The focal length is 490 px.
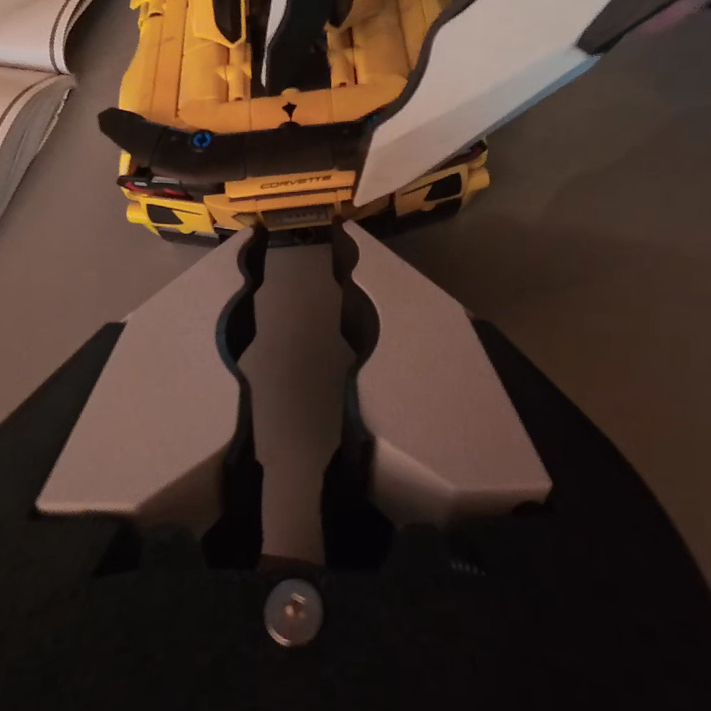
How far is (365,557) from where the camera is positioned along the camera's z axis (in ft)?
0.493

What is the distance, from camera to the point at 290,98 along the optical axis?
13.1 cm

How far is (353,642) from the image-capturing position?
0.176ft

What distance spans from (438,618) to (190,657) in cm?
2.4

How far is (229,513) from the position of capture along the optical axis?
15.3 cm

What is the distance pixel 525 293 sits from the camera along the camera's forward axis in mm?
169

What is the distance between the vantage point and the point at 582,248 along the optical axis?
17.3cm

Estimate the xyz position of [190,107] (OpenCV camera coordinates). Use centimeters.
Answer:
(-5.0, -7.5, 13.1)

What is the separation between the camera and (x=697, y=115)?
0.609ft

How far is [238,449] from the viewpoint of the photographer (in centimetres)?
7.3

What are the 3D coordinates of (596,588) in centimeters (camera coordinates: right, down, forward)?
(2.6, 2.5, 6.4)

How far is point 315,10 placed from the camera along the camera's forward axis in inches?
4.32

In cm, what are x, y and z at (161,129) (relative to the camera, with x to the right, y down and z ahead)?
(-5.5, -6.4, 12.4)
